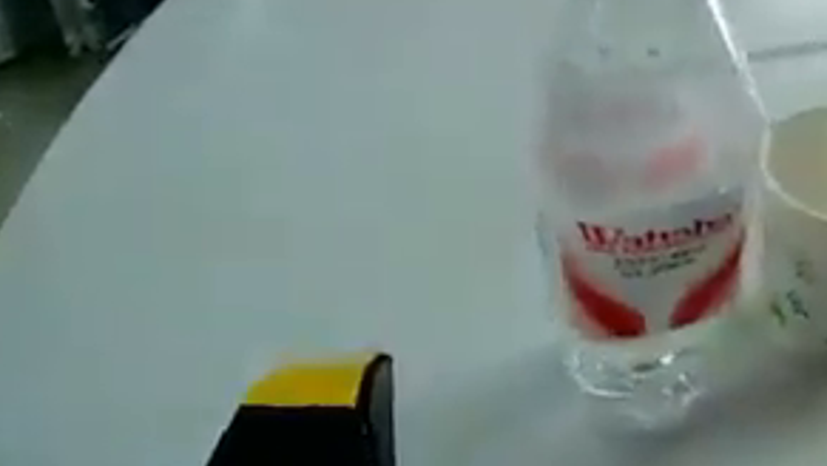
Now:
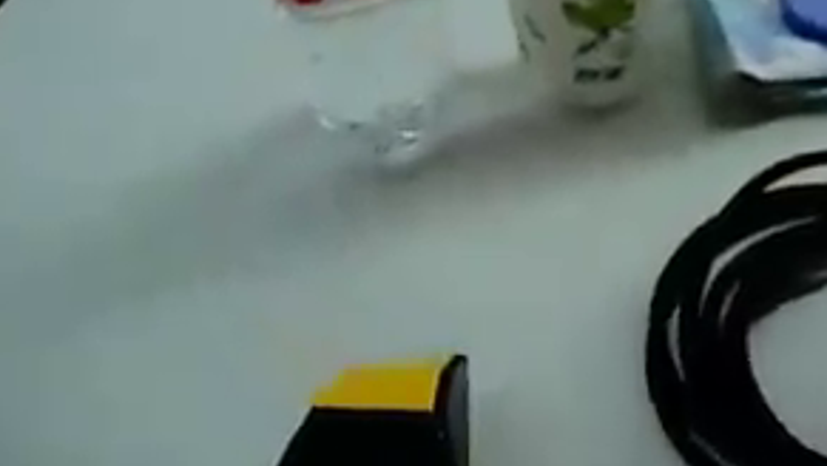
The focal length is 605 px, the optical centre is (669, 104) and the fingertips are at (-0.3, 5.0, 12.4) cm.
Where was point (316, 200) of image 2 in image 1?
[584, 461]
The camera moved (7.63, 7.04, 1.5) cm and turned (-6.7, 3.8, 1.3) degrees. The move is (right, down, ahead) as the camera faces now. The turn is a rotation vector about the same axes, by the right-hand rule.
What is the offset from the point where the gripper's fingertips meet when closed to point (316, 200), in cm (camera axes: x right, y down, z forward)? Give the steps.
Same point in image 1: (584, 461)
Lens distortion: too large to triangulate
Depth by eye: about 16.9 cm
Right of the camera: about -11.4 cm
Down from the camera: about 3.1 cm
Offset = (right, down, depth) - fingertips = (-11.4, 3.1, 16.9) - (-0.3, 5.0, 12.4) = (-11.1, -1.9, 4.5) cm
Would the fingertips close on that exact spot? no
